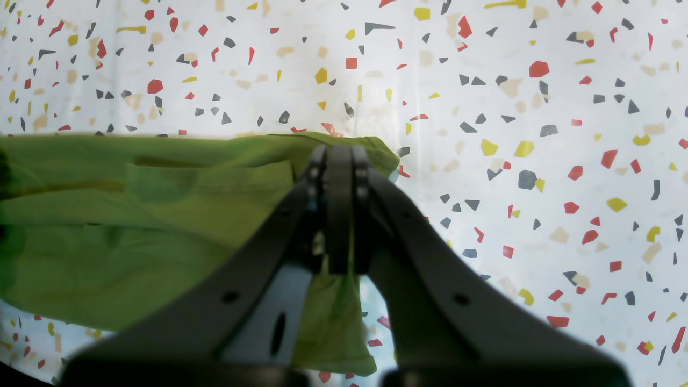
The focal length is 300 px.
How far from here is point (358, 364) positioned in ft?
0.653

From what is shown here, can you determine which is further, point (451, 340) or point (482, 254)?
point (482, 254)

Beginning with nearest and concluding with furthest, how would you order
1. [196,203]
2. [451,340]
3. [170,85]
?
[451,340] < [196,203] < [170,85]

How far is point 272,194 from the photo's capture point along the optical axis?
8.09 inches

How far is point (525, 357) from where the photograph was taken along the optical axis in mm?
45

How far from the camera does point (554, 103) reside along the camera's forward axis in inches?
8.44

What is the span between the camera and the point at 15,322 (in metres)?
0.264

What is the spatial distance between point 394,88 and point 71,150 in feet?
0.815

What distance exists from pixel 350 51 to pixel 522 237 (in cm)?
19.2

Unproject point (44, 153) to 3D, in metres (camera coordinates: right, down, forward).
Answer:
(-0.228, -0.030, 0.221)

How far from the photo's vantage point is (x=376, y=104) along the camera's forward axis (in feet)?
0.753

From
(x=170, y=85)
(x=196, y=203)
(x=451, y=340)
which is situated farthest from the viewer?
(x=170, y=85)

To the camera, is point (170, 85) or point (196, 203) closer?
point (196, 203)

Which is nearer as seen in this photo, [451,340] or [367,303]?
[451,340]

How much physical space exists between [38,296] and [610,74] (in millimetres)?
460

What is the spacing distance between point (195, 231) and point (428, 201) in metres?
0.170

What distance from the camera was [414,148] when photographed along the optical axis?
226 millimetres

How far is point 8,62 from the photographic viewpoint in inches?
10.62

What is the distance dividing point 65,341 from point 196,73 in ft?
0.863

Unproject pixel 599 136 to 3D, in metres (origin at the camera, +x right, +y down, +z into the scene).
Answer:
(0.184, -0.042, 0.211)

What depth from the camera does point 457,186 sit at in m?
0.221

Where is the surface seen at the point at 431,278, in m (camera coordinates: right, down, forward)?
(0.018, 0.018, 0.062)

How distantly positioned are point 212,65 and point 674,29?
350 millimetres
